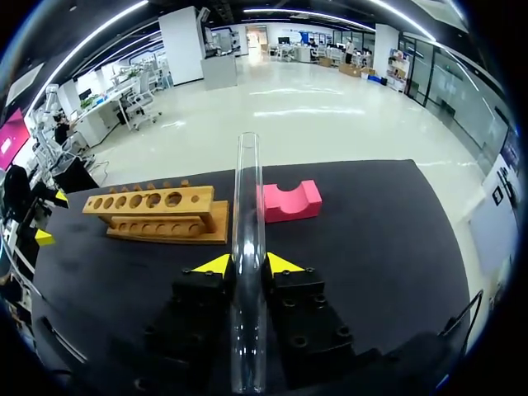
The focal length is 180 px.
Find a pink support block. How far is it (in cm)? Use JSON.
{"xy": [301, 202], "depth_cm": 24.3}
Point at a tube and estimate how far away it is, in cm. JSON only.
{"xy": [248, 307], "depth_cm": 9.6}
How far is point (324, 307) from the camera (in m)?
0.065
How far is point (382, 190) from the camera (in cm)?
27.6
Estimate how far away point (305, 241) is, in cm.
23.0
